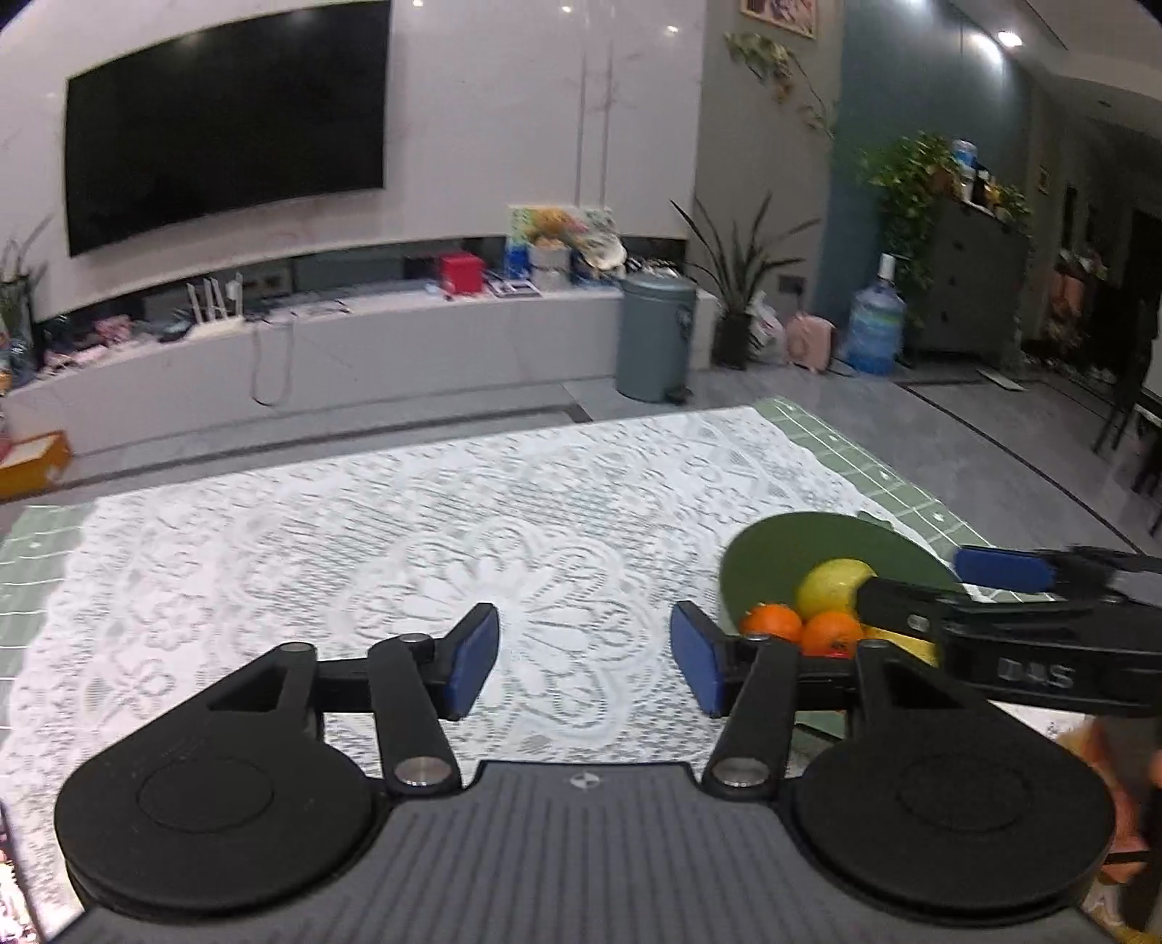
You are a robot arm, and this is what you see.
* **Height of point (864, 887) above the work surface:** 0.25 m
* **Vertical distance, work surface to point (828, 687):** 0.22 m
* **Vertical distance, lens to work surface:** 0.30 m
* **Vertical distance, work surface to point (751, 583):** 0.05 m
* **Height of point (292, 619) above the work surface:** 0.00 m
